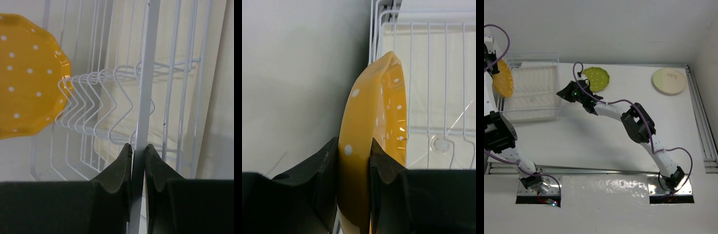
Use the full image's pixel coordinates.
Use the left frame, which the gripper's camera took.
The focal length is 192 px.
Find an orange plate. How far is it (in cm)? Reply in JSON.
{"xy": [16, 77], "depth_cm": 30.8}
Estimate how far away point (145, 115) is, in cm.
12.4
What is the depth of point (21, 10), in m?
0.42
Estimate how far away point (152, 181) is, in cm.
7.6
